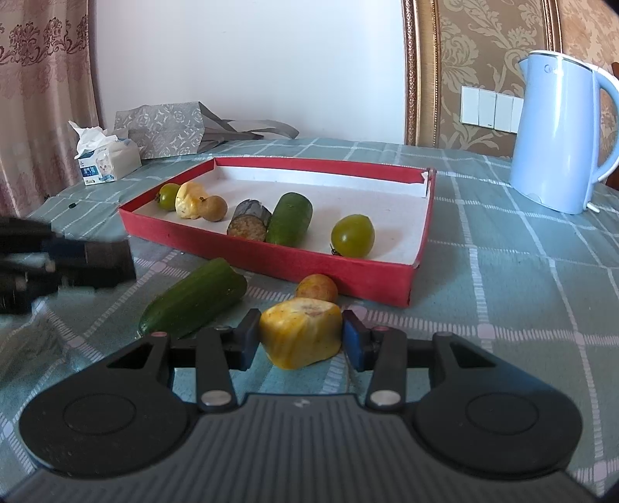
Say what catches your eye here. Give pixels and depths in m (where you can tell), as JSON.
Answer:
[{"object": "small brown round fruit", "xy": [317, 288], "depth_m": 0.174}, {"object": "tray", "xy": [278, 260], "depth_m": 0.201}, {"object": "dark stalk chunk", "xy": [248, 224], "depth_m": 0.238}, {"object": "grey patterned bag", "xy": [165, 127], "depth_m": 0.568}, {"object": "pale blue kettle", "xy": [556, 135]}, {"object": "tissue pack", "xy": [109, 163], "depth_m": 0.493}]

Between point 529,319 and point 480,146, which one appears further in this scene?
point 480,146

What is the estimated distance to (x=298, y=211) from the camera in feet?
0.824

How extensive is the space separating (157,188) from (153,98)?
812 mm

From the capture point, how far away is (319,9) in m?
0.579

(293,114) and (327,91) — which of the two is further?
(293,114)

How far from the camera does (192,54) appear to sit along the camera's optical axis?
0.750 meters

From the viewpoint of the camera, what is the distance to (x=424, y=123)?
22.75 inches

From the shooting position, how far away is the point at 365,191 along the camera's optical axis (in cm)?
33.7

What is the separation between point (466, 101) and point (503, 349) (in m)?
0.597

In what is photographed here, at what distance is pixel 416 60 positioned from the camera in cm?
50.5

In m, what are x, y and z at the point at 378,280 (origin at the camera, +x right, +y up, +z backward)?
(0.049, -0.022, -0.175)

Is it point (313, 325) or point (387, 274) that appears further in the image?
point (387, 274)

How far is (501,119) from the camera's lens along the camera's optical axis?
50.2cm

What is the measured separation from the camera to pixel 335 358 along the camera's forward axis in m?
0.157

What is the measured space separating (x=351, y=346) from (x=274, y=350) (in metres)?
0.036

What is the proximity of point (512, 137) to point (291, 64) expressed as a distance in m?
0.611

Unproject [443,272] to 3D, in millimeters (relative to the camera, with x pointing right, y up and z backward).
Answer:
(116, -21, -213)
